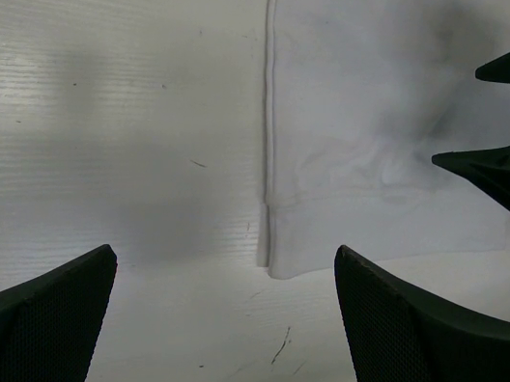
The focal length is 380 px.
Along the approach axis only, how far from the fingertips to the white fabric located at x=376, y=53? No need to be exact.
~8 in
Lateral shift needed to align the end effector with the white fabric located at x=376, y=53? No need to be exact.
5 in to the right
